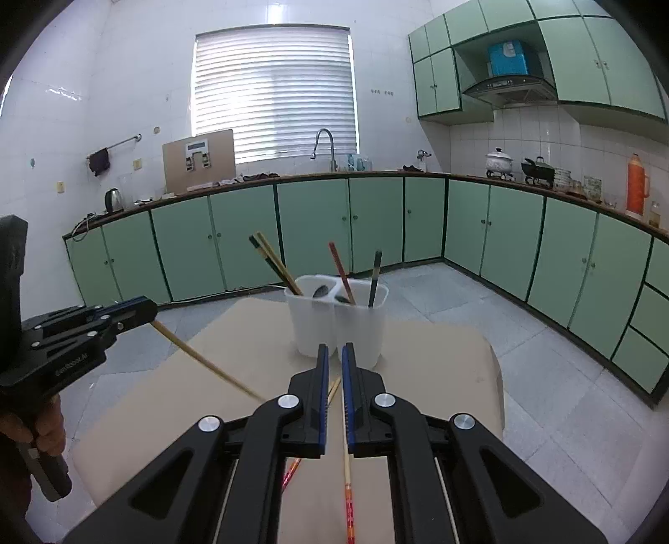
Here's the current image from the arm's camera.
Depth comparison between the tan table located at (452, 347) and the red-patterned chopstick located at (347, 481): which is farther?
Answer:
The tan table.
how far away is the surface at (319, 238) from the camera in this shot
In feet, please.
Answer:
5.7 ft.
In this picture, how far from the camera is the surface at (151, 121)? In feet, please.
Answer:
4.6 ft.
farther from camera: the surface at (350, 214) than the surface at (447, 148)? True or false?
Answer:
False.
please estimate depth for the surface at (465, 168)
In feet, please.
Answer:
7.3 ft.
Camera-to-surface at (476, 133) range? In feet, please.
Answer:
6.3 ft.
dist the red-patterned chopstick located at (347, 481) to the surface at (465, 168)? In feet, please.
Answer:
9.2 ft.
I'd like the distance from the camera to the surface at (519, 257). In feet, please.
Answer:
4.4 ft.
